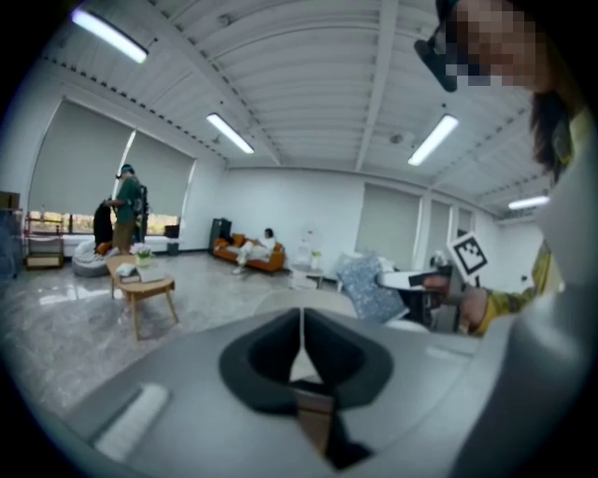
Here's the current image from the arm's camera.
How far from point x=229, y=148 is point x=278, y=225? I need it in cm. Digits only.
235.2
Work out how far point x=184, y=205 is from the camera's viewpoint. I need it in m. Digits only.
2.817
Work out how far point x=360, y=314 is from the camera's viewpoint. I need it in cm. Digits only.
21.3
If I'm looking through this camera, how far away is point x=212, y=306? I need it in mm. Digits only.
1401
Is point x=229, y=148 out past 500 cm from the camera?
no
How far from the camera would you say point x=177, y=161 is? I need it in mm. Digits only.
2385
